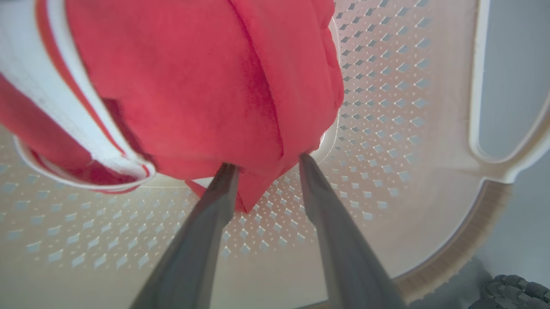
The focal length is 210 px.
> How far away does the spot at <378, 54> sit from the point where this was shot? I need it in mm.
About 184 mm from the camera.
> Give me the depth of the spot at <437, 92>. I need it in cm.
14.0 cm from the camera.
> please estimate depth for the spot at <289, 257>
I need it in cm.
About 13.4 cm from the camera.
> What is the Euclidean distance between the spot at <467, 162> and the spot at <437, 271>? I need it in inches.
2.5 in
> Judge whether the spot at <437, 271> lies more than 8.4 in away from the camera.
No.
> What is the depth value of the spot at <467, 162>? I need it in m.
Somewhere near 0.120 m.
